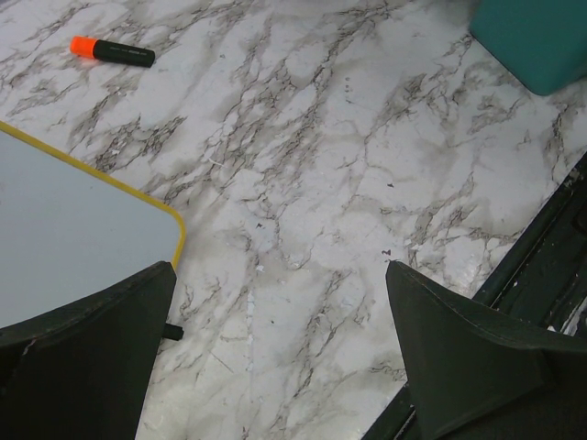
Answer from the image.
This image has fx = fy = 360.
> Estimate, in the real 3D scene, the distance from the spot at x=541, y=212 to the spot at x=42, y=66. No need to be exact. Reply in plain English.
The spot at x=541, y=212 and the spot at x=42, y=66 are 0.64 m apart.
> Need to know if the spot at x=464, y=152 is further from the camera than the spot at x=350, y=289. Answer yes or no.
Yes.
> Would you say the spot at x=415, y=195 lies more than 0.16 m from where the camera is? Answer yes or no.
Yes.
